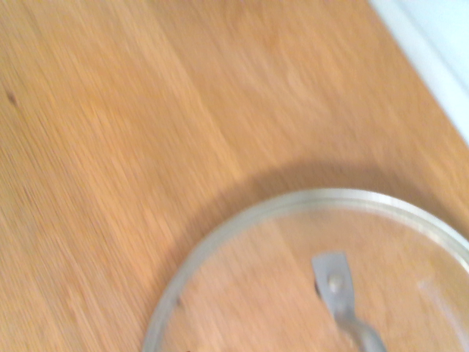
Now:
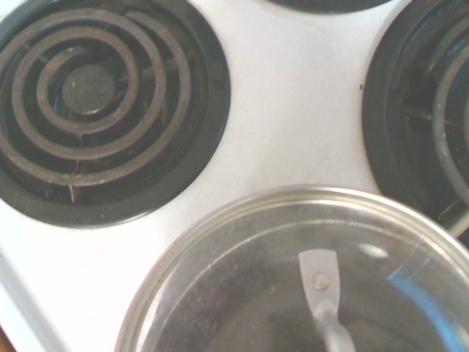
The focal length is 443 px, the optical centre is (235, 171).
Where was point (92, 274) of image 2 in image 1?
out of view
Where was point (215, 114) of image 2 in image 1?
out of view
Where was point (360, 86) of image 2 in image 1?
out of view
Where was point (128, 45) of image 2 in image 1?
out of view
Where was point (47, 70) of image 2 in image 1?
out of view
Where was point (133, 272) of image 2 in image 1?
out of view
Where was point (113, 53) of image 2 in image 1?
out of view
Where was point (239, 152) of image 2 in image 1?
out of view
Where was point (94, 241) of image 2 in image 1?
out of view
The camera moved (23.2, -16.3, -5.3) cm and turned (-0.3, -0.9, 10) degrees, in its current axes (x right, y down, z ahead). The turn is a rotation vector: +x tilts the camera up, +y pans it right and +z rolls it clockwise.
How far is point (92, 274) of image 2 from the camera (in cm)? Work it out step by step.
In image 1: out of view, so can't triangulate
Depth ≈ 28.5 cm
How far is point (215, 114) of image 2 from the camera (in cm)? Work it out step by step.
In image 1: out of view, so can't triangulate
Depth ≈ 30.3 cm
